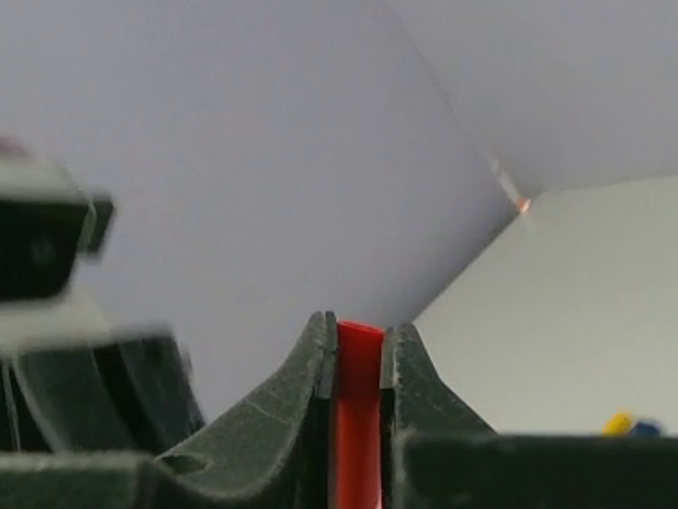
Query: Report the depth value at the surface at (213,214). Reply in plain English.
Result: 31.8 inches, roughly.
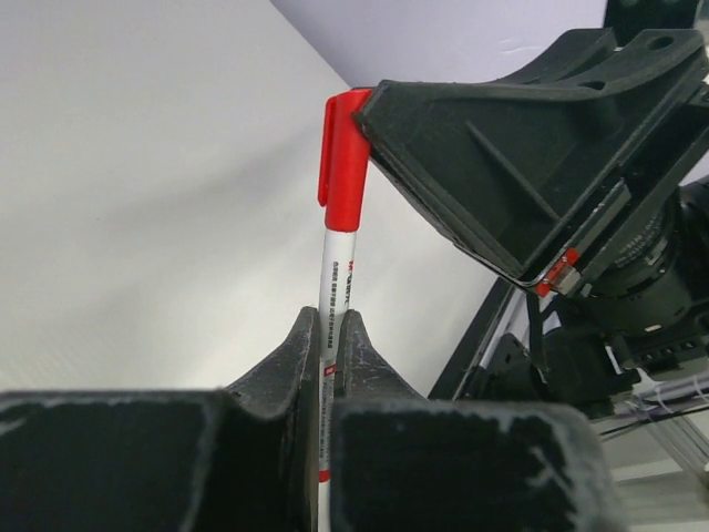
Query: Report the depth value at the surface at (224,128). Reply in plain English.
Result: 18.9 inches, roughly.
